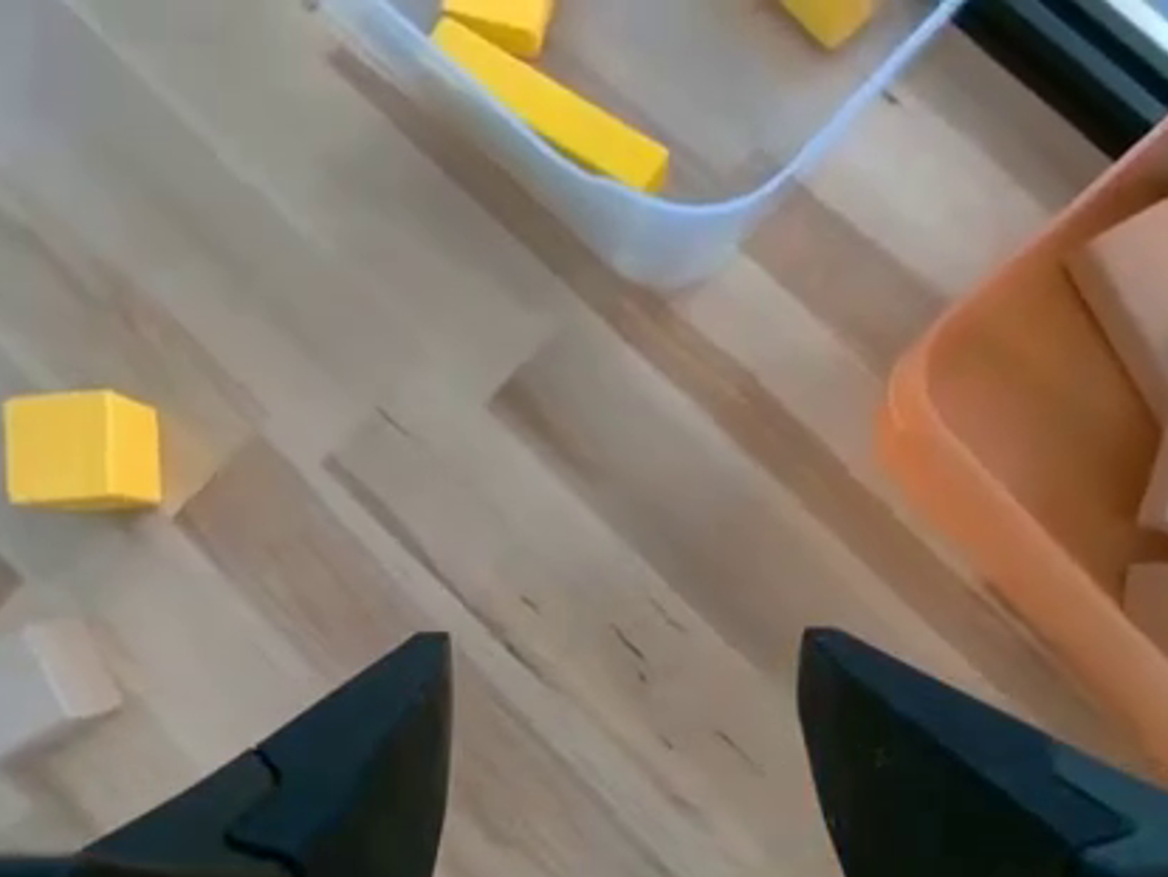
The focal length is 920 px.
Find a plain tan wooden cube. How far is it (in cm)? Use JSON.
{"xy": [35, 686], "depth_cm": 24.3}
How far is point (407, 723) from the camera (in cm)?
8.2
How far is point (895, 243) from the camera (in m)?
0.276
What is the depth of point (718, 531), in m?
0.270
